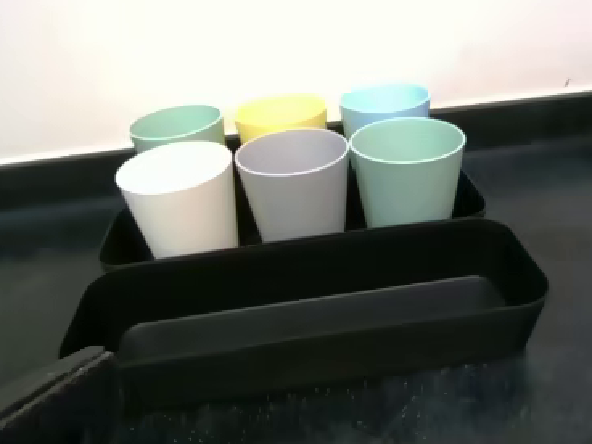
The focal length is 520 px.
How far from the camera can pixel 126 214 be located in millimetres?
406

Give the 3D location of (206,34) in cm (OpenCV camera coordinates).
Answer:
(-7.4, -15.9, 45.1)

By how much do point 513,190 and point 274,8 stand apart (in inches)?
10.05

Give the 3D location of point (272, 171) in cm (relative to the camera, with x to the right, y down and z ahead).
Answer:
(-1.6, -3.7, 38.2)

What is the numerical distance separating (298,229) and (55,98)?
27.2 cm

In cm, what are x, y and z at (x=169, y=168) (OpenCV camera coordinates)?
(-8.9, -3.8, 38.1)

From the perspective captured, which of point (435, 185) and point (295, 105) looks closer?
point (435, 185)

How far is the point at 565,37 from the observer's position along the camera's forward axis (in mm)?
468

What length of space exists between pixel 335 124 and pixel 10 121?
0.29m

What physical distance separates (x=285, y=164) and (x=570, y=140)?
0.31 metres

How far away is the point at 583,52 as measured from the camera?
0.48m

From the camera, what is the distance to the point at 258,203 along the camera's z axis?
353mm

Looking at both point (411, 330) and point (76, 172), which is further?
point (76, 172)

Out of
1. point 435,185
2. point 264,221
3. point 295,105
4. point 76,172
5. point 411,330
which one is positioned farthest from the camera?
point 76,172

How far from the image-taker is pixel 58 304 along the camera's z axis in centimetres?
38.7

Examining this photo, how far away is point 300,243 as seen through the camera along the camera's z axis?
329mm

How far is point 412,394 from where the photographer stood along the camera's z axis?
0.884 ft

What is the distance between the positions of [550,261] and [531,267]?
80 mm

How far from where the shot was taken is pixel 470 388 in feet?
0.87

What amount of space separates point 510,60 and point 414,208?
9.42 inches

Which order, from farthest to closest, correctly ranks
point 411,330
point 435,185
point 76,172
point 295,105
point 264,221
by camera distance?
point 76,172 > point 295,105 > point 264,221 > point 435,185 > point 411,330

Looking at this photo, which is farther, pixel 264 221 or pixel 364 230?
pixel 264 221

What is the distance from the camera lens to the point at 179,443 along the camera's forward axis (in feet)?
0.88
